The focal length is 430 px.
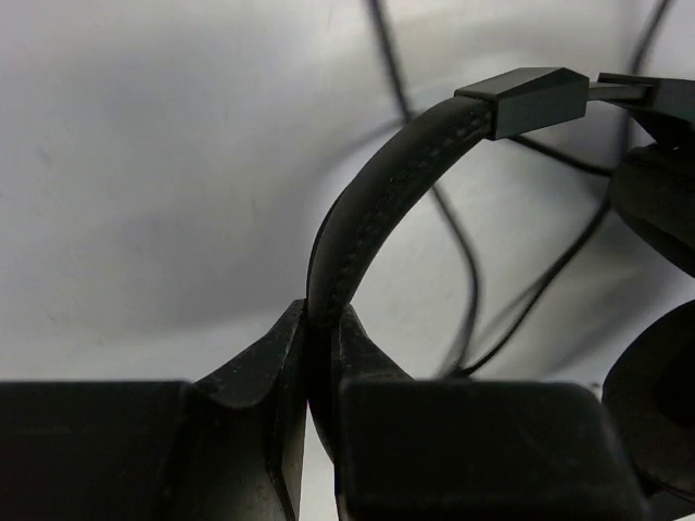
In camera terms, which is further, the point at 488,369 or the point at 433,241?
the point at 488,369

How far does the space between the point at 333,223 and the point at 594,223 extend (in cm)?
12.5

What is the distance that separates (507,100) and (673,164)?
0.07 m

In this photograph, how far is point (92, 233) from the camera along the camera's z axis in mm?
146

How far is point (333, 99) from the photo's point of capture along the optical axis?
0.462ft

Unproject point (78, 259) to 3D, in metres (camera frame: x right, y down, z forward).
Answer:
(-0.092, -0.002, 0.149)

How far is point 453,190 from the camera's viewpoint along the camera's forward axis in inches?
6.36

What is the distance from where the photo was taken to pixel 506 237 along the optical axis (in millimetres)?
174

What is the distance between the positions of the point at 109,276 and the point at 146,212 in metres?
0.03

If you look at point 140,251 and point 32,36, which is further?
point 140,251

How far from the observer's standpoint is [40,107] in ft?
0.42

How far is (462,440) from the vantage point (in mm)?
31

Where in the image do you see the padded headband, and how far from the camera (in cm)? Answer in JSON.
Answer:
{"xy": [380, 185], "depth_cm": 10.7}

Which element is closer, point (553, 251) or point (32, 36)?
point (32, 36)

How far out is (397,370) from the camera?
0.09 metres

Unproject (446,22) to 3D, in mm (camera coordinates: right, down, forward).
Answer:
(35, -78, 136)

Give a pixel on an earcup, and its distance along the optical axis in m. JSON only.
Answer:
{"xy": [662, 423], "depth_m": 0.158}

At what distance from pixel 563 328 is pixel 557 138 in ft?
0.30

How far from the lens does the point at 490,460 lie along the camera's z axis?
3.0cm
